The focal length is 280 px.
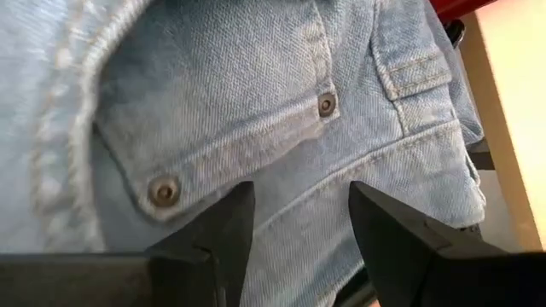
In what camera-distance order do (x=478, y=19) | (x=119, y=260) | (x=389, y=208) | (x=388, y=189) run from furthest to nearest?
1. (x=478, y=19)
2. (x=388, y=189)
3. (x=389, y=208)
4. (x=119, y=260)

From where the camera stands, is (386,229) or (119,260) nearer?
(119,260)

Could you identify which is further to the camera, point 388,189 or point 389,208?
point 388,189

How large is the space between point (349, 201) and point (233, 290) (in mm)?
53

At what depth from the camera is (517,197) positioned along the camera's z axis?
14.55 inches

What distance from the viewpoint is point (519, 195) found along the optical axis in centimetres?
36.8

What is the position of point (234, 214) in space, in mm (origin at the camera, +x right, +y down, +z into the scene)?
(-11, 17, 77)

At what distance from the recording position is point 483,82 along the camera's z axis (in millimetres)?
348

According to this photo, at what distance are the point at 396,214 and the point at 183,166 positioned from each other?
6.7 centimetres

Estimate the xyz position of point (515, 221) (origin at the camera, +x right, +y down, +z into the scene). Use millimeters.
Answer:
(339, 93, 382)

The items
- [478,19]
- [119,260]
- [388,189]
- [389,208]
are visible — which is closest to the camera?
[119,260]

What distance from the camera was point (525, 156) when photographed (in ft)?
1.197

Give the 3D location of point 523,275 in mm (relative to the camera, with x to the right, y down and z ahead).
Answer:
(36, 17, 39)

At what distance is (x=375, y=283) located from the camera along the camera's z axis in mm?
85

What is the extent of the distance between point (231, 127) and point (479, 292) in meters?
0.079

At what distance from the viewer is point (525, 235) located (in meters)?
0.381

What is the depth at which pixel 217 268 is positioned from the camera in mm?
62

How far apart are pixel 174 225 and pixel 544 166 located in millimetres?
511

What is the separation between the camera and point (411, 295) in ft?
0.218

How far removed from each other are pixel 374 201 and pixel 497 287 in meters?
0.042

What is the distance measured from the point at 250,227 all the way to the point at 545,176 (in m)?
0.491

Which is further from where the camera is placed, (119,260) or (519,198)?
(519,198)

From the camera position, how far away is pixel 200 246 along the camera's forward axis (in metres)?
0.060
